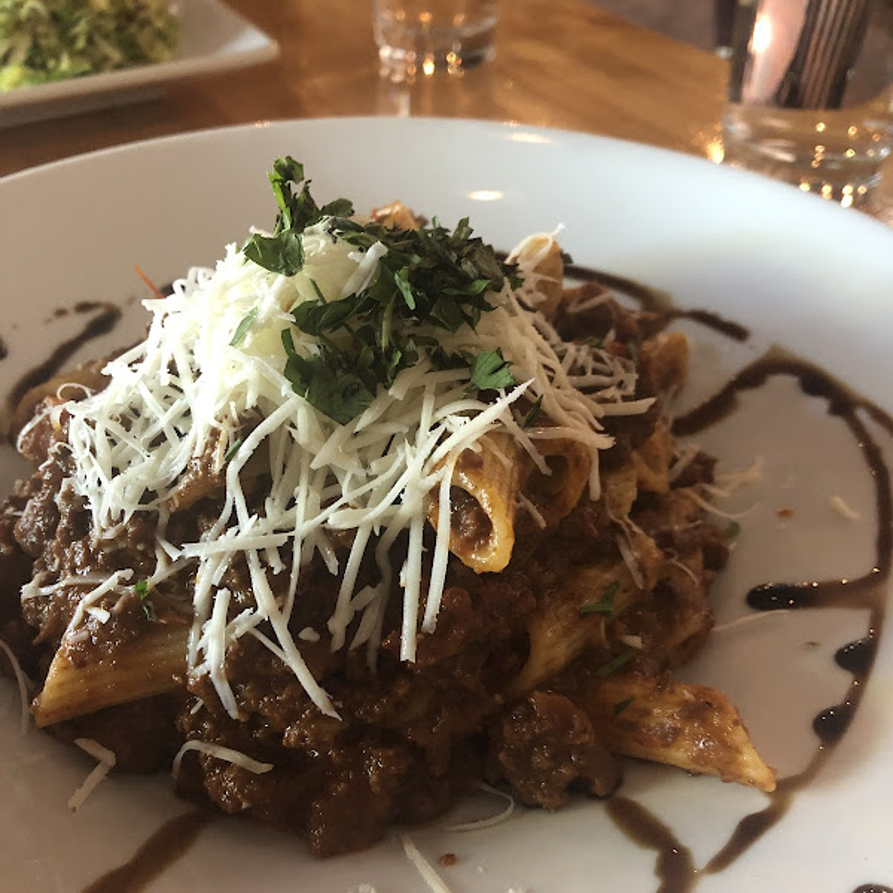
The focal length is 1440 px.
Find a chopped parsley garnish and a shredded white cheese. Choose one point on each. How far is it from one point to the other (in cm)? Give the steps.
Chopped parsley garnish: at (383, 305), depth ≈ 27.0 cm
Shredded white cheese: at (310, 450), depth ≈ 26.2 cm
Gap in the image plane ≈ 3.0 cm
Depth gap = 27.0 - 26.2 = 0.8 cm
Distance = √(gap in the image plane² + depth gap²) = √(3.0² + 0.8²) = 3.1 cm
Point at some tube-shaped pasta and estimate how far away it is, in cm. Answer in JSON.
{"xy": [676, 727], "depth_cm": 26.6}
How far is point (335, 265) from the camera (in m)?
0.28
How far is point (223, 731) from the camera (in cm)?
26.7
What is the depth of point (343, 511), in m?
0.26
